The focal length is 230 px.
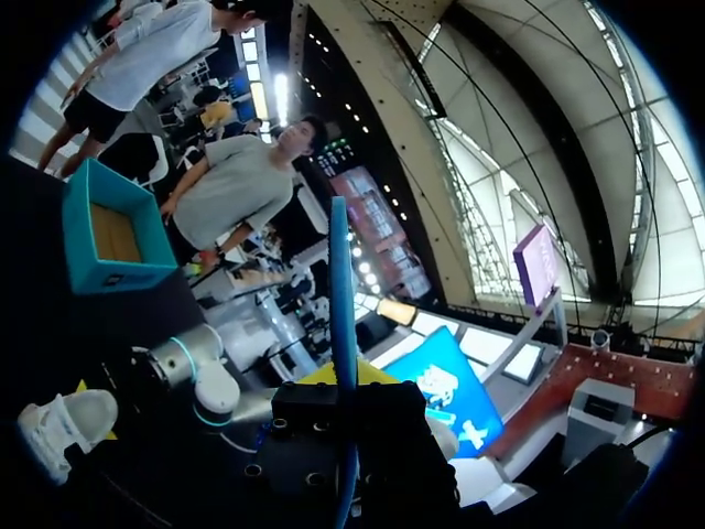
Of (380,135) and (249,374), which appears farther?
(380,135)

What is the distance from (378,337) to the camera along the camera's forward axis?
5777 mm

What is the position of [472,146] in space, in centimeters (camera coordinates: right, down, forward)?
(324.6, -331.7, 497.6)

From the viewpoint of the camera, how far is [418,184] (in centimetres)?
575.2

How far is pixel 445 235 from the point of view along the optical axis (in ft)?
19.610

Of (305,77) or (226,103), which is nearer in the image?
(226,103)

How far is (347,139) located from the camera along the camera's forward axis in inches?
245.67

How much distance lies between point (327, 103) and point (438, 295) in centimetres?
684.0

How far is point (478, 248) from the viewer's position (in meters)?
5.571

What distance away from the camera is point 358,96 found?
5.628 meters

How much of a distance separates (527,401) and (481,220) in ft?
16.476

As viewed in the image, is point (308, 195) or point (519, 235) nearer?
point (519, 235)

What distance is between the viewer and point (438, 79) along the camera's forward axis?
4352 mm

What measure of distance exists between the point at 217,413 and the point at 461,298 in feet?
22.499

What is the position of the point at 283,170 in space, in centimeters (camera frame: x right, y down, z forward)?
(-33.7, -50.3, 106.6)

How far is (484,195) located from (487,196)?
10.0cm

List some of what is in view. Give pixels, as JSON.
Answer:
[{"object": "insole", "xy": [342, 331]}]

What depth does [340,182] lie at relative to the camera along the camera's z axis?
21.349 feet
